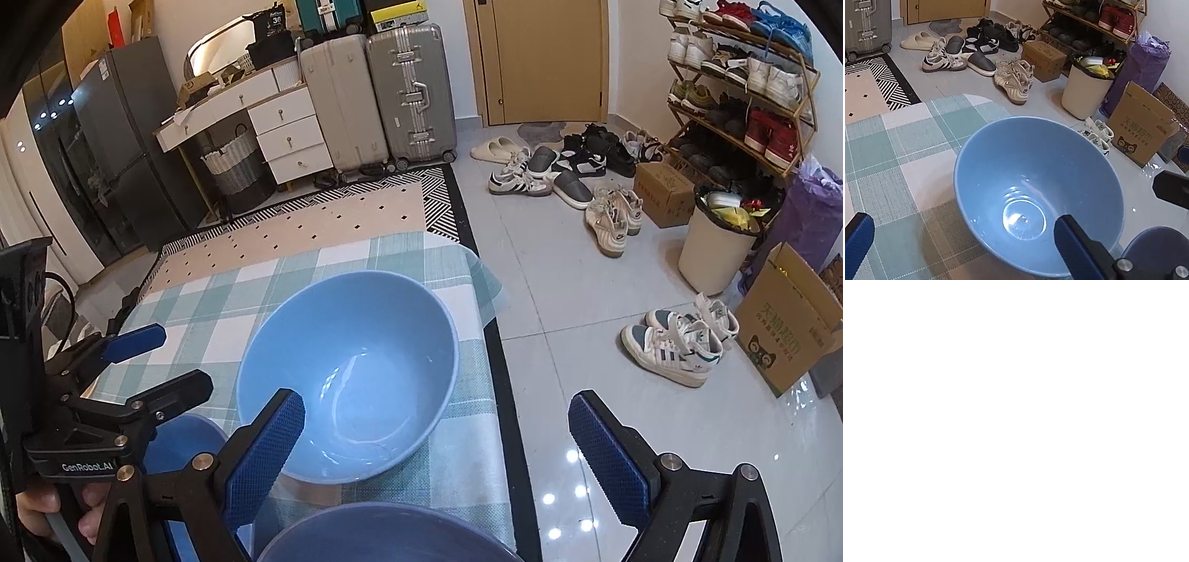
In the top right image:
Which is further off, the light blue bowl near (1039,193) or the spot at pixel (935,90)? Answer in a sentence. Of the light blue bowl near (1039,193) and the spot at pixel (935,90), the one sitting further away is the spot at pixel (935,90).
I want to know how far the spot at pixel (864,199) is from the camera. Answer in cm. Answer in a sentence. The spot at pixel (864,199) is at a depth of 25.7 cm.
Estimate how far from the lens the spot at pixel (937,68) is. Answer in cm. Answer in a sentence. The spot at pixel (937,68) lies at roughly 160.6 cm from the camera.
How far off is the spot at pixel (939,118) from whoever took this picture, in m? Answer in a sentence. The range from the camera to the spot at pixel (939,118) is 0.406 m.
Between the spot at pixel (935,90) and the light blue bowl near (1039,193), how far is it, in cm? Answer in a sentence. distance from the light blue bowl near (1039,193) to the spot at pixel (935,90) is roughly 132.7 cm
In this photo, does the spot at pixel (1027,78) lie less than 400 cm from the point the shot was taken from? Yes.
